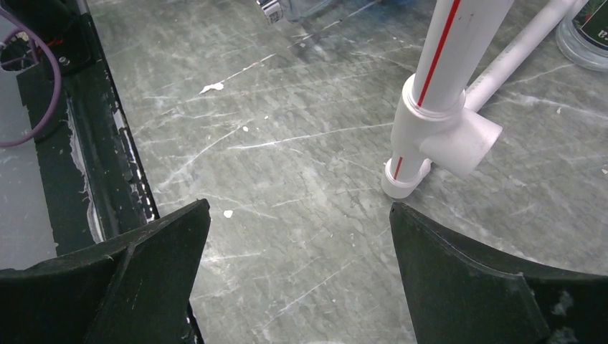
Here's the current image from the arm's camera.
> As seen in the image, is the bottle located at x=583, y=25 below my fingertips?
No
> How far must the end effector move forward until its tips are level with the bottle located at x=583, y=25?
250 millimetres
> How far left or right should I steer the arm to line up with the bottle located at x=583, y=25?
Right 298 millimetres
